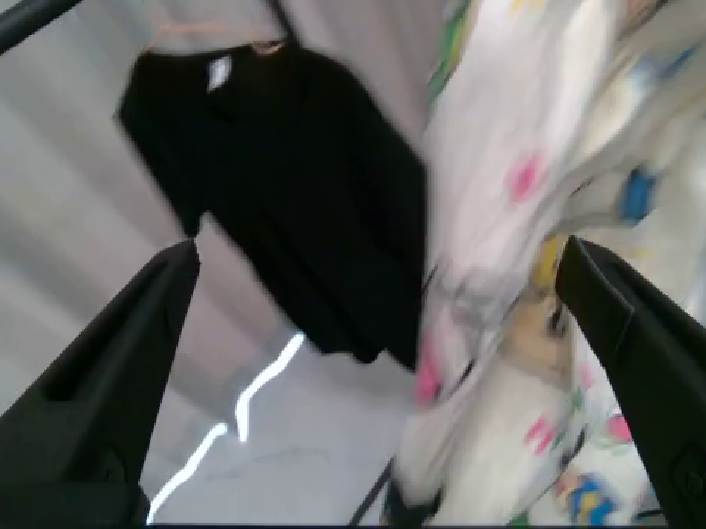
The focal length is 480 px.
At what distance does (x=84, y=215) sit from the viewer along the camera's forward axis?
1.064 m

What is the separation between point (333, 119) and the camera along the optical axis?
21.63 inches

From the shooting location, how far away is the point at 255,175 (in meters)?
0.641

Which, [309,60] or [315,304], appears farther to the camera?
[315,304]

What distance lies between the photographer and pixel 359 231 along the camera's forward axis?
677 millimetres

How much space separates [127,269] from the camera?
1.163 meters

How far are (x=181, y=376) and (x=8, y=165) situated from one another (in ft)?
2.289

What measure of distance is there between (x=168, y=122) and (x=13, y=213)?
57.9cm

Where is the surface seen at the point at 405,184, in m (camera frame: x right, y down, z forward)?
(0.064, -0.099, 0.594)

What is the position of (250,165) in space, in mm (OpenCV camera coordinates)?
(-136, -131, 629)

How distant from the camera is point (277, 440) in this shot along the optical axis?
1.372m

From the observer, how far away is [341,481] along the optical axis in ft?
3.990

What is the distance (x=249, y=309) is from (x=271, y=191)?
88.8 centimetres

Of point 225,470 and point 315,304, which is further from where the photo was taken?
point 225,470

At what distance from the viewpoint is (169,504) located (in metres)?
1.362

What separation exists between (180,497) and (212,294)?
23.62 inches

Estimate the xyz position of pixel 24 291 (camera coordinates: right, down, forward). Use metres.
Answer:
(-0.713, 0.059, 1.009)

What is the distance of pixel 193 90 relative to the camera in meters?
0.566

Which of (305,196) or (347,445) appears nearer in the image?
(305,196)

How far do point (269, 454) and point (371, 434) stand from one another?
31.0cm

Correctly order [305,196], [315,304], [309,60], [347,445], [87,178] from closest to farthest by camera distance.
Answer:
[309,60]
[305,196]
[315,304]
[87,178]
[347,445]

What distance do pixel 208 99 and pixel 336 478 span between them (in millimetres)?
1006

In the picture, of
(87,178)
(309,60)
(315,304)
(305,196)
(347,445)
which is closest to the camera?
(309,60)
